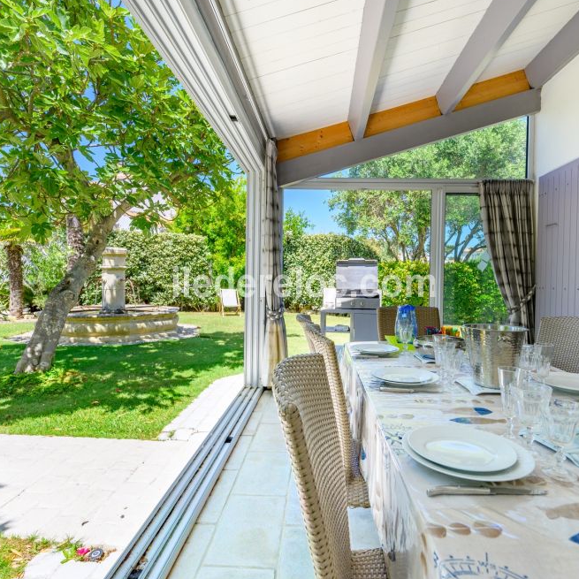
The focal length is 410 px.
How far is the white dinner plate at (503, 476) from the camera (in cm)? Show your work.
Opposite edges: (410, 457), (535, 462)
Actual span across the line of sight ≈ 24.0 cm
Apparent span = √((535 - 410)² + (462 - 457)²) = 125 px
Depth = focal length · actual span / apparent span = 410 · 24.0 / 125 = 78.7 cm
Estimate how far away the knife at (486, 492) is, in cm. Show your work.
Opposite edges: (426, 491), (544, 490)
Actual span across the line of sight ≈ 21.3 cm
Apparent span = √((544 - 426)² + (491 - 490)²) = 118 px
Depth = focal length · actual span / apparent span = 410 · 21.3 / 118 = 74.0 cm
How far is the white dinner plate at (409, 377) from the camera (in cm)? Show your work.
Opposite edges: (372, 376), (438, 376)
Actual span across the line of sight ≈ 24.8 cm
Apparent span = 438 - 372 = 66 px
Depth = focal length · actual span / apparent span = 410 · 24.8 / 66 = 154.1 cm
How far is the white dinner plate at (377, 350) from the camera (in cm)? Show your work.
Opposite edges: (349, 348), (399, 348)
Actual span across the line of sight ≈ 26.4 cm
Apparent span = 399 - 349 = 50 px
Depth = focal length · actual span / apparent span = 410 · 26.4 / 50 = 216.5 cm
